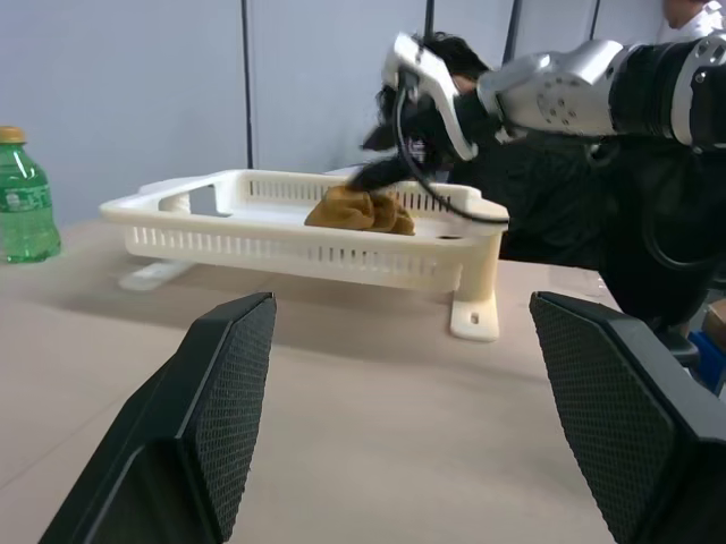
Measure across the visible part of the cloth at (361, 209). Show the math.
Actual span ~ 9.2 cm
Endpoints: (317, 205), (408, 214)
Span in pixels = sqrt((408 - 317)**2 + (214 - 205)**2) = 91 px
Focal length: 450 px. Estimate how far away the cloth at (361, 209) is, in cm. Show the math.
Depth = focal length * actual span / span in pixels = 450 * 9.2 / 91 = 45.5 cm
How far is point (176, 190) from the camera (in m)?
0.53
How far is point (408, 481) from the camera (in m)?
0.24
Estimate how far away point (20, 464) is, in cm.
25.0
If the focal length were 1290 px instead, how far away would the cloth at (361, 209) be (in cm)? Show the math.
Depth = focal length * actual span / span in pixels = 1290 * 9.2 / 91 = 130.4 cm
